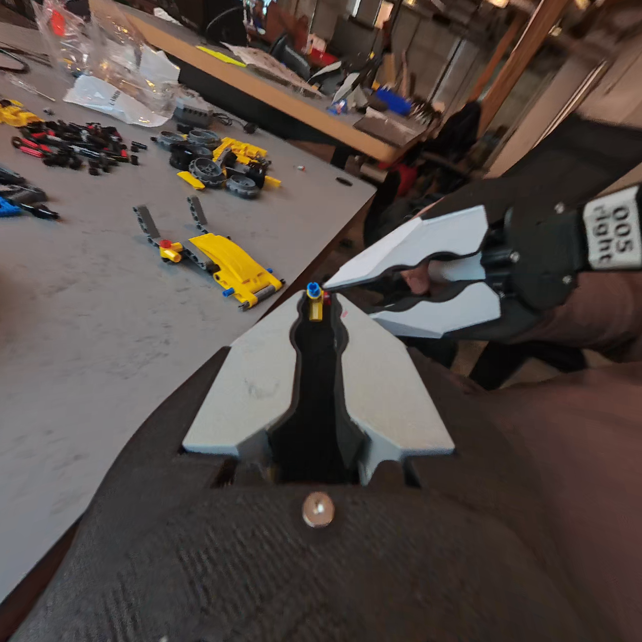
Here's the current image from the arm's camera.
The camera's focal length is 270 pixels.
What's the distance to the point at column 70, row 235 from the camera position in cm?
20.1cm
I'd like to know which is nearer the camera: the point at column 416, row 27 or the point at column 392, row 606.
the point at column 392, row 606
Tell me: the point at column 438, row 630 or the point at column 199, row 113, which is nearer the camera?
the point at column 438, row 630
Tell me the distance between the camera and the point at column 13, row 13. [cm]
280.3cm
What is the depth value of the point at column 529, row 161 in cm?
104.2cm
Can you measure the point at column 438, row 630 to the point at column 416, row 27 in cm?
757.2cm
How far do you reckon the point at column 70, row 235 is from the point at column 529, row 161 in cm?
141.4cm
